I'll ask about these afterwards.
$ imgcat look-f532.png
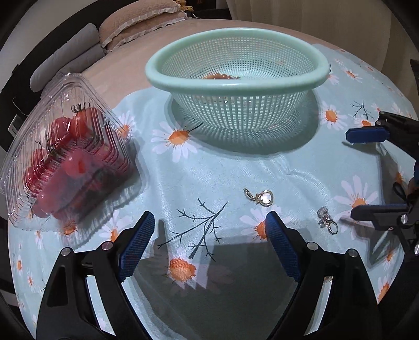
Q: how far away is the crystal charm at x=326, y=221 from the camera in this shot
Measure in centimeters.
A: Approx. 10.7 cm.
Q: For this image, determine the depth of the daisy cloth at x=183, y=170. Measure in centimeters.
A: Approx. 15.4 cm.
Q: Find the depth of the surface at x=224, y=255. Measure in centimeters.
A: Approx. 11.1 cm.
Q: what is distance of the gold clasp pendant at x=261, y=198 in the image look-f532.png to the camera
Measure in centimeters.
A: Approx. 13.1 cm.
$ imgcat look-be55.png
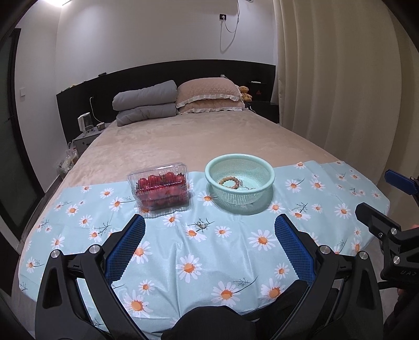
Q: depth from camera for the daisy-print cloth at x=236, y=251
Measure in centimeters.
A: Approx. 32.7 cm.
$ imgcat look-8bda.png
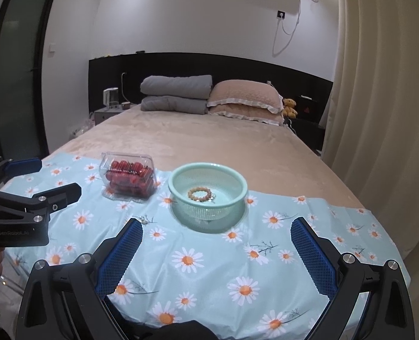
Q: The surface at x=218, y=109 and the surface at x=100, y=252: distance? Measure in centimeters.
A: Approx. 162.0 cm.
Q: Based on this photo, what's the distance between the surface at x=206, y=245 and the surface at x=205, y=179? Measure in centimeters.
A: Approx. 24.0 cm.
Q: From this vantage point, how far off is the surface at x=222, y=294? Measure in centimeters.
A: Approx. 29.1 cm.
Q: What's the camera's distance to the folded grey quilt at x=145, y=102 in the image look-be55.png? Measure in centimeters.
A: Approx. 131.5 cm.
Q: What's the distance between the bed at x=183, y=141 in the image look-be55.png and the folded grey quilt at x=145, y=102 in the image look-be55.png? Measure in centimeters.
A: Approx. 78.6 cm.
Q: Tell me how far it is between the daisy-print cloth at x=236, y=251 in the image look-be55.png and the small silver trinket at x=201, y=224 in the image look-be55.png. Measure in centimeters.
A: Approx. 11.5 cm.
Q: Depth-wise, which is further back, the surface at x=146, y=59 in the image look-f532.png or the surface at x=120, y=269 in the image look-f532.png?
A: The surface at x=146, y=59 in the image look-f532.png.
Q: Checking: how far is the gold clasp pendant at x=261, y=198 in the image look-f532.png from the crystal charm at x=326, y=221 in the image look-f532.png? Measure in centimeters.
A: Approx. 6.4 cm.
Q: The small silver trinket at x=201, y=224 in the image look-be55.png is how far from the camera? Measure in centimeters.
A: Approx. 39.9 cm.
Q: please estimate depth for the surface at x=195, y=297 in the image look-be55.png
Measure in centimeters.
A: Approx. 24.3 cm.
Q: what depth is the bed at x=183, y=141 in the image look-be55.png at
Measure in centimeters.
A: Approx. 86.9 cm.
